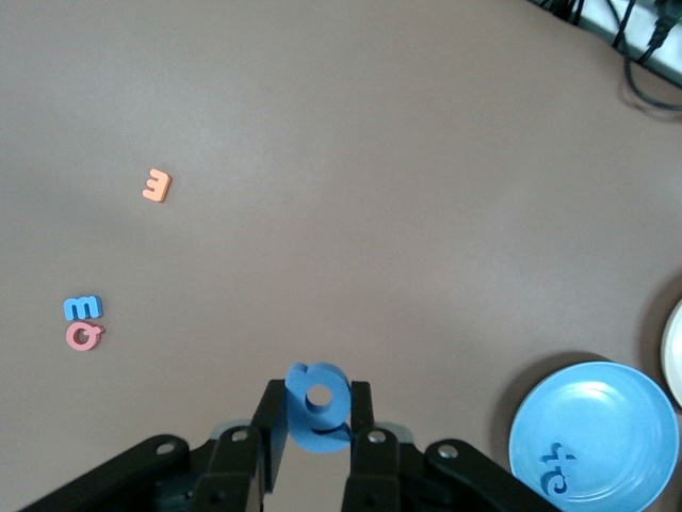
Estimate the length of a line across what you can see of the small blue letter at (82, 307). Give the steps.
Physical size ≈ 4.2 cm
Endpoints: (63, 310), (101, 305)
Size in pixels = √((101 - 63)² + (310 - 305)²) = 38 px
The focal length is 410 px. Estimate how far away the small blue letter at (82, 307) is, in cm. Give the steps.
Distance from the camera = focal length · physical size / size in pixels = 410 · 4.2 / 38 = 45.3 cm
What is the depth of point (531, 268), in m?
0.473
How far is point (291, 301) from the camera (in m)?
0.466
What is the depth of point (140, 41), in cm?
43.8
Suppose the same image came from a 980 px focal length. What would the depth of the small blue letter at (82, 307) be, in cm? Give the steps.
Distance from the camera = focal length · physical size / size in pixels = 980 · 4.2 / 38 = 108.3 cm
